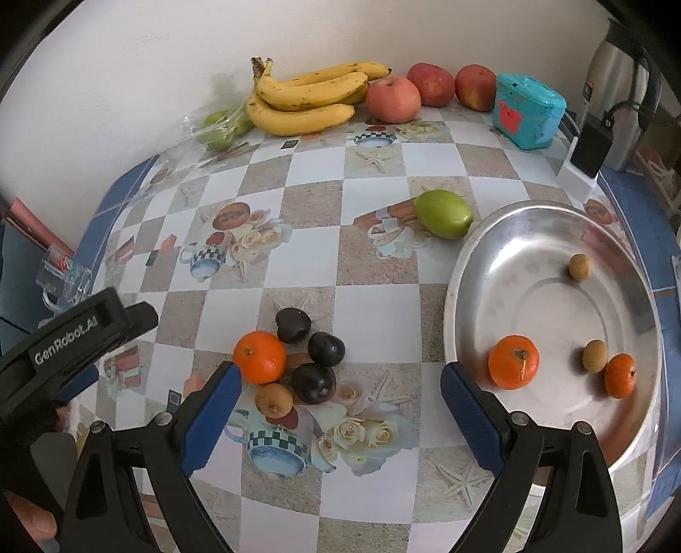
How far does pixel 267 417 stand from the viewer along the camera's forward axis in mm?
177

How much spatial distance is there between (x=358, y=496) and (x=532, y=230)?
0.25 m

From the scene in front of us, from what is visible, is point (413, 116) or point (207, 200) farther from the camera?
point (207, 200)

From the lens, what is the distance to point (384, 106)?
260 mm

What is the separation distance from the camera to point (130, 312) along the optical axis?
11.1cm

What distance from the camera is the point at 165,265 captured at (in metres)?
0.27

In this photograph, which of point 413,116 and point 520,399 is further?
point 413,116

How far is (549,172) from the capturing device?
0.21 metres

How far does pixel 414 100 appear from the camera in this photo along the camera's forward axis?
0.25m

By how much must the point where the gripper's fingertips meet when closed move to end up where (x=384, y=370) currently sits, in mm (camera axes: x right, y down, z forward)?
(30, 18, 47)

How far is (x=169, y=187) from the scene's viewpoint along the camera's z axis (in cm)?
33.8

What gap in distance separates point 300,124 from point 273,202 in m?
0.13

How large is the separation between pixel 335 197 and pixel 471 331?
0.18 metres

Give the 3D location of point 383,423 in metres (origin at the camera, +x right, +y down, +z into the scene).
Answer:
(0.030, 0.089, 0.161)

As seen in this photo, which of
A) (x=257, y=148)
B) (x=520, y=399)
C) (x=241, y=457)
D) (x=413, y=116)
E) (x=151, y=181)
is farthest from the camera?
(x=151, y=181)

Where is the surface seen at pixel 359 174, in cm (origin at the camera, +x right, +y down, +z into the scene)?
(2.1, -12.5, 25.5)

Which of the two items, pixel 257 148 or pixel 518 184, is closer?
pixel 518 184

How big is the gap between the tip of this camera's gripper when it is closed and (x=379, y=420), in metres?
0.07

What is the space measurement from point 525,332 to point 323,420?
0.541 feet

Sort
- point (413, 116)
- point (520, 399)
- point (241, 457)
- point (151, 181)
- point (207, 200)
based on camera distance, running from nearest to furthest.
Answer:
1. point (520, 399)
2. point (241, 457)
3. point (413, 116)
4. point (207, 200)
5. point (151, 181)

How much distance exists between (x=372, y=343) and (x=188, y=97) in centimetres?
56.5

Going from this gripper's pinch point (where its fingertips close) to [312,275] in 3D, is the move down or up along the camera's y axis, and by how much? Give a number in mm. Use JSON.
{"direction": "up", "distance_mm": 51}

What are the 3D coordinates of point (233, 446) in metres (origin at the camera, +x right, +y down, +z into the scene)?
(-0.084, 0.123, 0.170)

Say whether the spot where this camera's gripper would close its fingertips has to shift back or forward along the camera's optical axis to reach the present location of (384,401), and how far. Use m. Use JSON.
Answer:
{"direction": "forward", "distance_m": 0.038}

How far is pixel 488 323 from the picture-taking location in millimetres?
170

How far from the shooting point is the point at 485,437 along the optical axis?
66 millimetres

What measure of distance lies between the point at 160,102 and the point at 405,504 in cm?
72.7
